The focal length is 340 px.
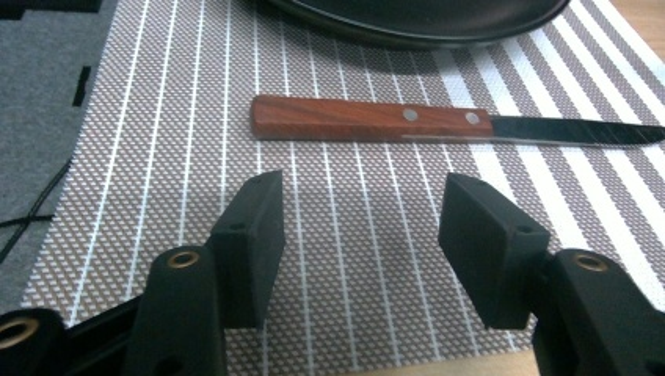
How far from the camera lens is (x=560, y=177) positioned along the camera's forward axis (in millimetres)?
145

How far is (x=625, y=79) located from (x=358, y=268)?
195mm

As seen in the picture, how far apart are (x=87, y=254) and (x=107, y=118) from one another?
54 millimetres

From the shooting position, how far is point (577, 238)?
0.131m

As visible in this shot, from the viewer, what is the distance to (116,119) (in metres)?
0.128

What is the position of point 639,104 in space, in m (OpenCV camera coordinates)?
(0.164, -0.044, 0.180)

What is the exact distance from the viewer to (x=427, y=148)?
0.468 feet

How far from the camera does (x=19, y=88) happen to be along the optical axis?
924 millimetres

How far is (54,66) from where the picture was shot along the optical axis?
3.214 feet

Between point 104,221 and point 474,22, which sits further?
point 474,22

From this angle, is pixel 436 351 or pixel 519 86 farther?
pixel 519 86

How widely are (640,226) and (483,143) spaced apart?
7.0 centimetres

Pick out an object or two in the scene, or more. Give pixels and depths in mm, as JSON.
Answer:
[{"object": "black plate", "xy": [424, 16], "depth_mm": 169}, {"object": "wooden-handled knife", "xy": [408, 124], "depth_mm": 134}, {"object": "striped placemat", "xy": [353, 235], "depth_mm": 118}]

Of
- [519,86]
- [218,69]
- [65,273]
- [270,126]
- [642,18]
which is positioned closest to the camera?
[65,273]

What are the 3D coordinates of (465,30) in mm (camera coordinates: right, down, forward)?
(62, -72, 155)

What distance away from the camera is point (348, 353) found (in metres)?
0.099

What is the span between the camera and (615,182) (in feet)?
0.488

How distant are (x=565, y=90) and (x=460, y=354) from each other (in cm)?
15.1
